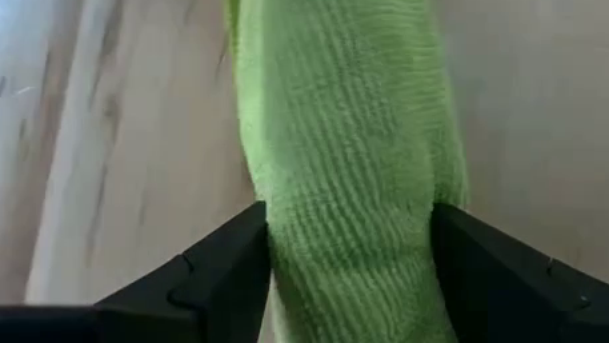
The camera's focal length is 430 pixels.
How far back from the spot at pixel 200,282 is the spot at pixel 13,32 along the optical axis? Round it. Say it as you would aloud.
Two inches.
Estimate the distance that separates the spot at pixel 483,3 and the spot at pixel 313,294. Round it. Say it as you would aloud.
Three inches.
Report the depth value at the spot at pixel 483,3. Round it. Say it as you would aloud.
Four inches.
